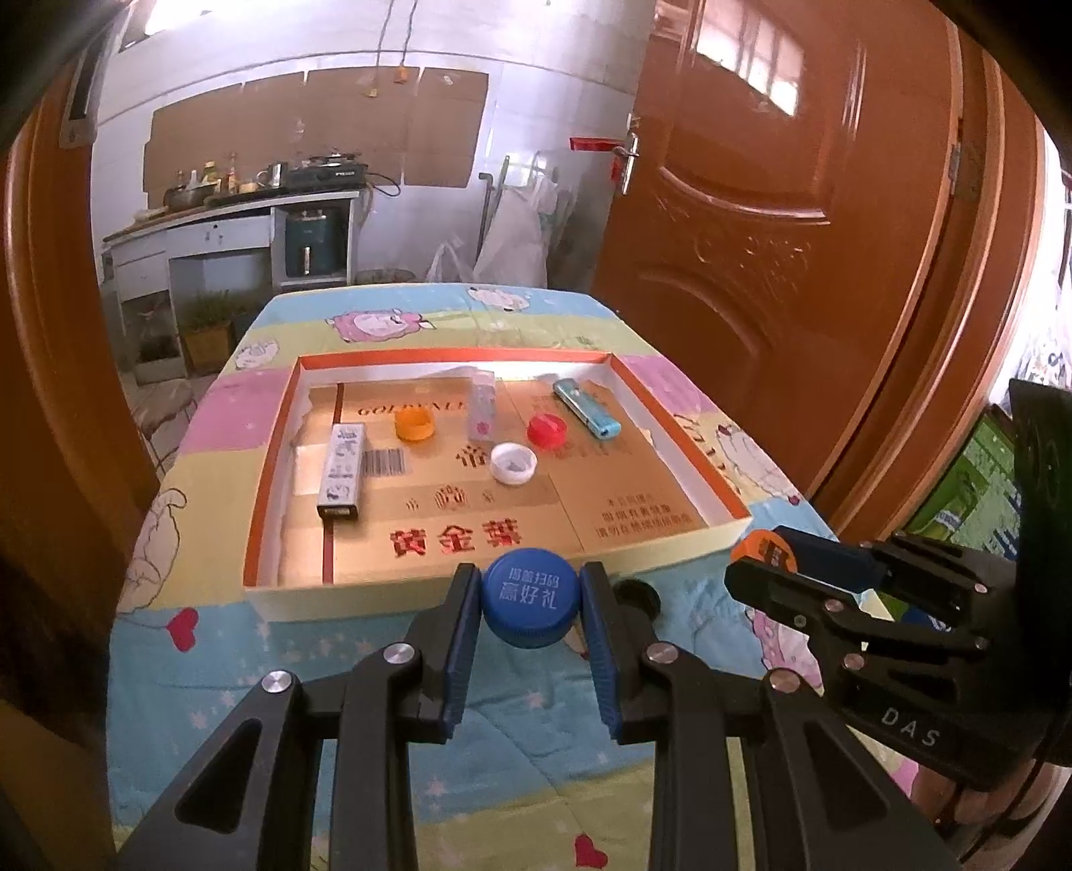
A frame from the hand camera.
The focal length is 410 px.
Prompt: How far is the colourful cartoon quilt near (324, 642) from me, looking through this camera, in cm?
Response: 16.8cm.

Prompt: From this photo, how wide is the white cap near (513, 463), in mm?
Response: 32mm.

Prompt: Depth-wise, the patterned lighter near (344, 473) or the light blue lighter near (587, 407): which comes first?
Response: The patterned lighter.

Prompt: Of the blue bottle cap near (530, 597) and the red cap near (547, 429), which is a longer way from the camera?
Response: The red cap.

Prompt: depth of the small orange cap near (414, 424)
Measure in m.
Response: 0.283m.

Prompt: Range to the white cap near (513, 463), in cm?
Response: 28.2cm.

